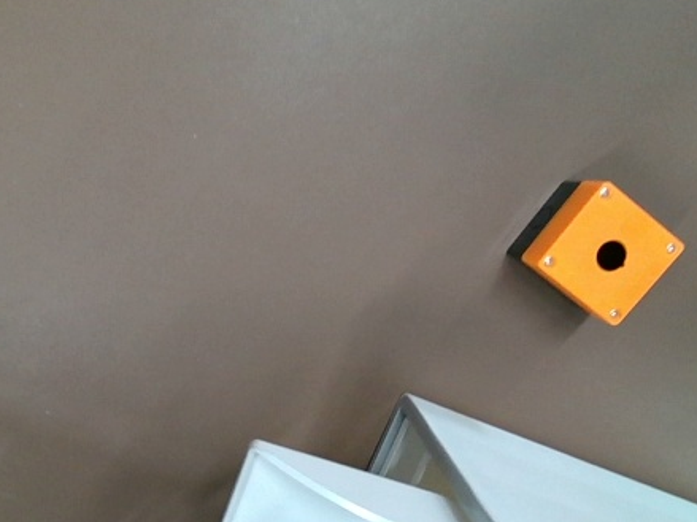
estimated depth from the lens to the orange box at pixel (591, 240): 17 inches
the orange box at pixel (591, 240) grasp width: 4 inches
